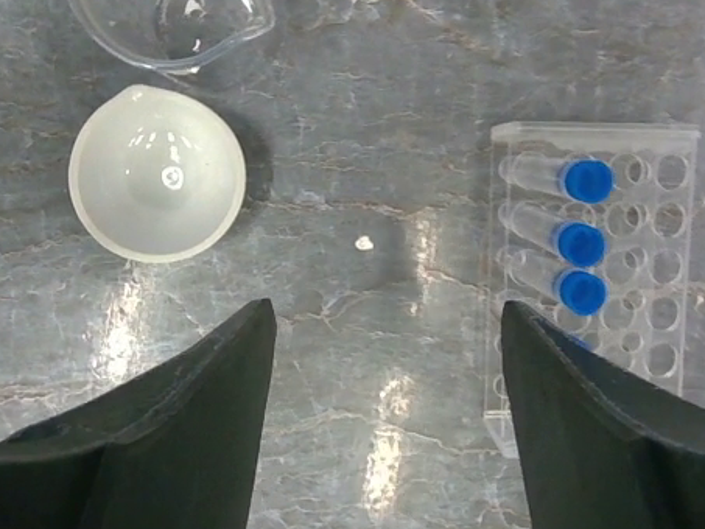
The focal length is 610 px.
**Question:** Does the white dish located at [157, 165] appear on the right-hand side relative to the gripper?
[a] Yes [b] No
**Answer:** [b] No

**Question:** In this picture, how far from the camera is the white dish?
[a] 23.7 centimeters [b] 74.7 centimeters [c] 42.1 centimeters [d] 13.4 centimeters
**Answer:** [a] 23.7 centimeters

